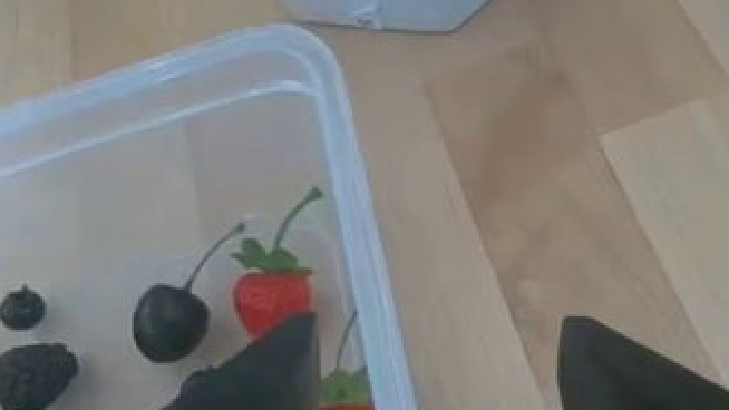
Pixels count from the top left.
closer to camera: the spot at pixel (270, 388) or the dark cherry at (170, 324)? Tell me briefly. The spot at pixel (270, 388), it seems.
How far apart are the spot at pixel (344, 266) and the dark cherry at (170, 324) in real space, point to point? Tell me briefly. ~5.7 cm
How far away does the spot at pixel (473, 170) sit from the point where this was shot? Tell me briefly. About 24.6 cm.
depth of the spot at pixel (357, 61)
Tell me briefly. The spot at pixel (357, 61) sits about 28.0 cm away.
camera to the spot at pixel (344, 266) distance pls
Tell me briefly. Approximately 23.5 cm.
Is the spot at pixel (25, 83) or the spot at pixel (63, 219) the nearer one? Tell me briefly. Going with the spot at pixel (63, 219).
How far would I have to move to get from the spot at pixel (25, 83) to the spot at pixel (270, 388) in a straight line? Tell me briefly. approx 29.0 cm
